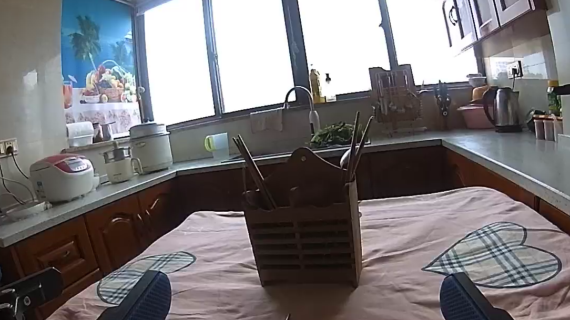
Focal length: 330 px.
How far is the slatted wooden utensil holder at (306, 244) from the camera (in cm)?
44.7
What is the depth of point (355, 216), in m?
0.424
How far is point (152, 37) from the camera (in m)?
2.395
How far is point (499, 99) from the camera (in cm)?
135.8
